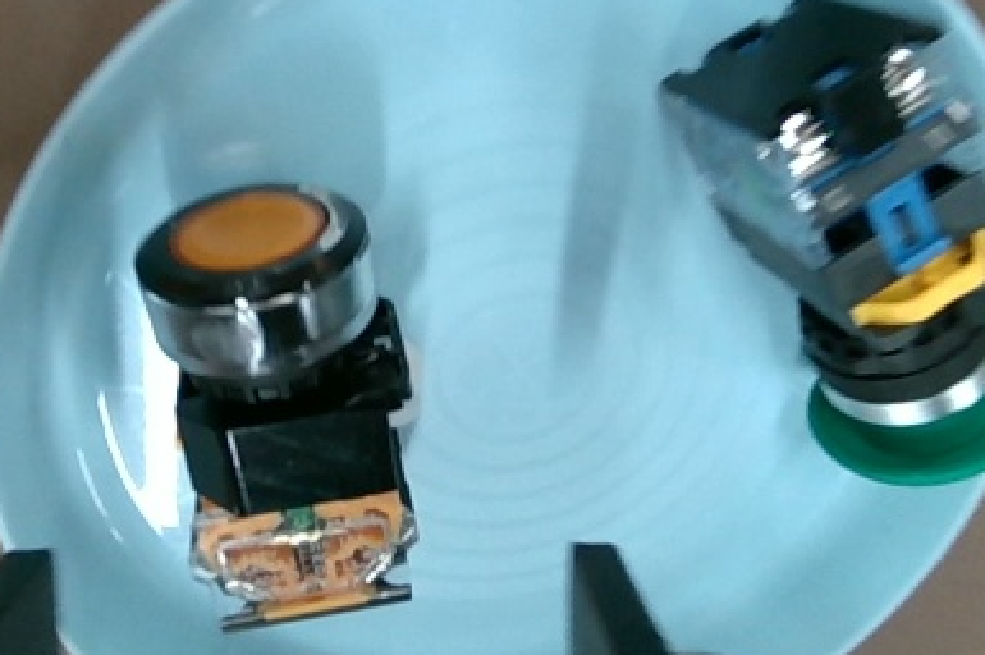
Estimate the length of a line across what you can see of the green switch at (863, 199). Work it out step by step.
True span ≈ 8.3 cm
Endpoints: (781, 16), (984, 469)
Span in the image = √((984 - 781)² + (469 - 16)²) = 496 px
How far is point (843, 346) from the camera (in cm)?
16.2
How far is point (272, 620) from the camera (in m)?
0.163
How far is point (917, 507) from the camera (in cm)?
19.7
